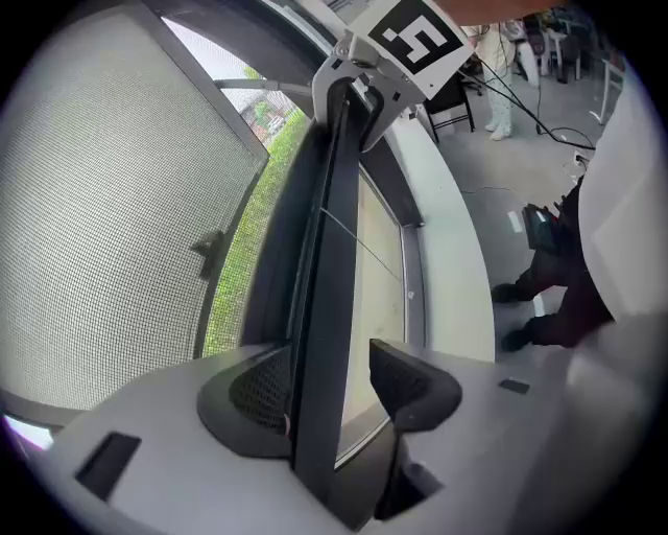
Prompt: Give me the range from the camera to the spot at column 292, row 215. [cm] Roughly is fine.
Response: 11 cm.

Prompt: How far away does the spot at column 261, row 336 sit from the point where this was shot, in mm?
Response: 86 mm.

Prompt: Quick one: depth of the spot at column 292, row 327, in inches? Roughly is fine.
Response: 4 in.

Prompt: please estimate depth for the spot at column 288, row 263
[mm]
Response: 105 mm.

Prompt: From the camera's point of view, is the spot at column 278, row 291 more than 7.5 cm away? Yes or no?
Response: Yes.

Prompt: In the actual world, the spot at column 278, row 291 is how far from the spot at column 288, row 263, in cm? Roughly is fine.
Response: 2 cm.

